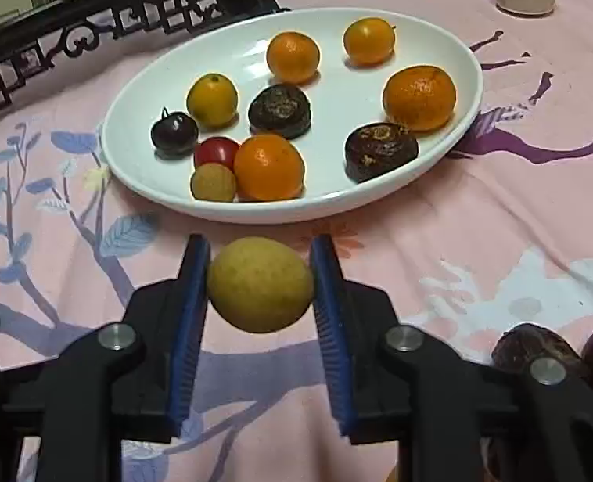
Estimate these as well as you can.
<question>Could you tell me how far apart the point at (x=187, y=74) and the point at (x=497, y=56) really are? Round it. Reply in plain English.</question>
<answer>roughly 26 cm</answer>
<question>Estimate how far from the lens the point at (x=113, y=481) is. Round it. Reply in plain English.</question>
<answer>Around 6 cm.</answer>
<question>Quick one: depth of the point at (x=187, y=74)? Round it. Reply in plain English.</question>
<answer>Estimated at 37 cm.</answer>
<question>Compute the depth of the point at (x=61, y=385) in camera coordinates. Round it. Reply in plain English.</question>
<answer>Estimated at 7 cm.</answer>
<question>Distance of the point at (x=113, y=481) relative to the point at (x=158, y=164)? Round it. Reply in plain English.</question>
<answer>Estimated: 26 cm.</answer>
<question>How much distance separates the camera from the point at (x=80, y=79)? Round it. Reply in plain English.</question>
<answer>The camera is 42 cm from the point at (x=80, y=79).</answer>
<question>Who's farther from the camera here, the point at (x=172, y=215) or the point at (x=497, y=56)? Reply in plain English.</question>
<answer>Probably the point at (x=497, y=56).</answer>
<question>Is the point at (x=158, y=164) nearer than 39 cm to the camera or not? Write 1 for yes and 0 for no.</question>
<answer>1</answer>
